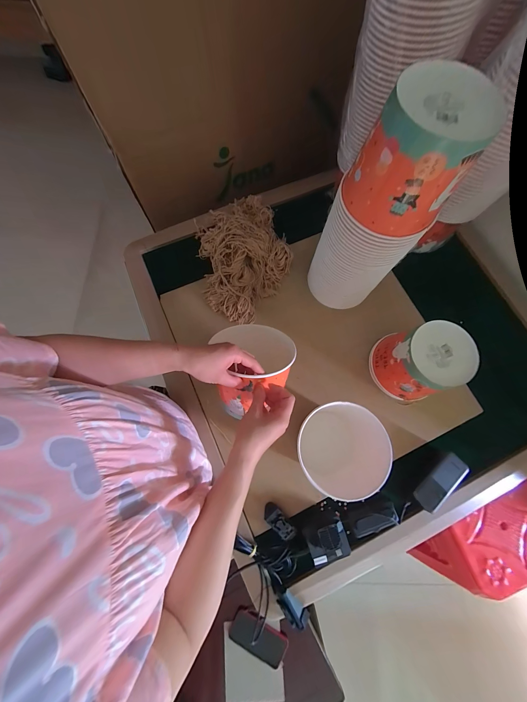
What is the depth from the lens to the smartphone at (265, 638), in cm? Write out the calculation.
Opposite edges: (232, 620), (284, 656)
True size across the line of sight ≈ 18.4 cm
Size in the image = √((284 - 232)² + (656 - 620)²) = 63 px
Focal length ≈ 250 px
Distance = focal length · true size / size in the image = 250 · 18.4 / 63 = 73.0 cm
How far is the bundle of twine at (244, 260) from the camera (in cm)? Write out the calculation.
Opposite edges: (244, 197), (244, 323)
True size across the line of sight ≈ 31.9 cm
Size in the image = 323 - 197 = 126 px
Distance = focal length · true size / size in the image = 250 · 31.9 / 126 = 63.3 cm
